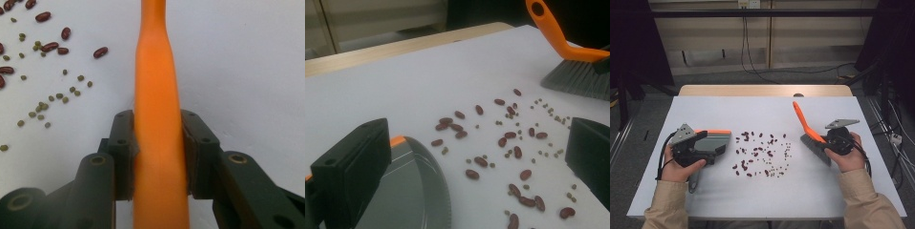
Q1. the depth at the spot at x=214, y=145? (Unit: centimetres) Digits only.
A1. 7.6

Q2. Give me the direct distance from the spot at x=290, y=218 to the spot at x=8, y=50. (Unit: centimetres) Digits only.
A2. 24.8

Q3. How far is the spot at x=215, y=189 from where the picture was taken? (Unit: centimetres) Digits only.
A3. 7.4

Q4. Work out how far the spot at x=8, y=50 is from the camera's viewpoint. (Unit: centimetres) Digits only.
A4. 19.8

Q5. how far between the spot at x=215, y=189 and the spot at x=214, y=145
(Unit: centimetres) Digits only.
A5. 1.5

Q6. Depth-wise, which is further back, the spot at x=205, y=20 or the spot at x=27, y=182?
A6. spot at x=205, y=20

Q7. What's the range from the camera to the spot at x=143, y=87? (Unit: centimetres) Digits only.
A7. 9.4

